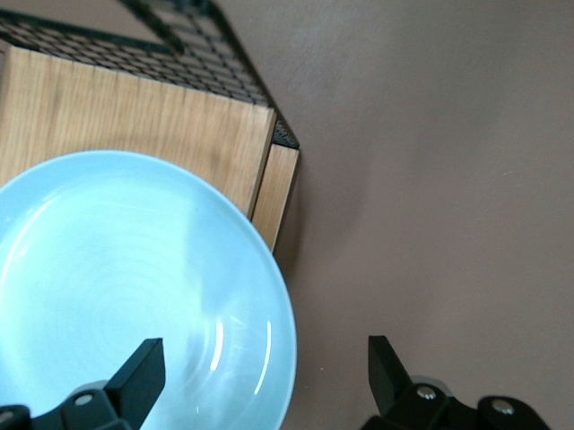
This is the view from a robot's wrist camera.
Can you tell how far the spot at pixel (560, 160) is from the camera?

That's 12.1 in.

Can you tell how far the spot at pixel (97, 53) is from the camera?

That's 6.3 in.

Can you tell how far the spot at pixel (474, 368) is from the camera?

That's 12.9 in.

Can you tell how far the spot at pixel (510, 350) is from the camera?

That's 12.7 in.

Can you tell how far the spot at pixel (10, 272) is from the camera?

That's 7.2 in.

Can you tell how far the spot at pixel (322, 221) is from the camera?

That's 13.2 in.

